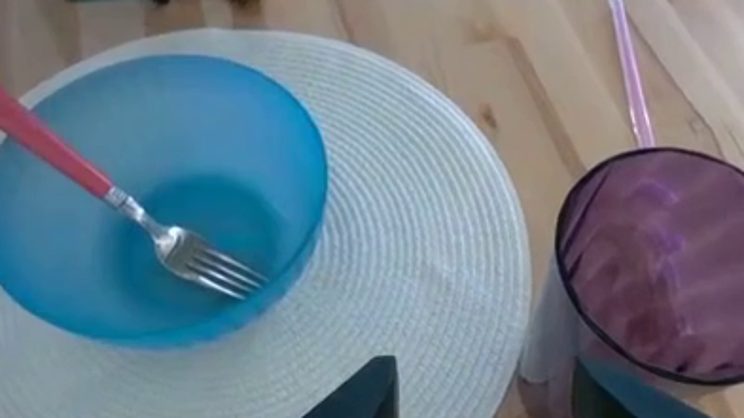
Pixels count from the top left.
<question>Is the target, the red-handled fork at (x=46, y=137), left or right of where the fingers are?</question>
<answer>Left</answer>
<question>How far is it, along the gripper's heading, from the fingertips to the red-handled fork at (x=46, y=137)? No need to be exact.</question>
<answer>23cm</answer>
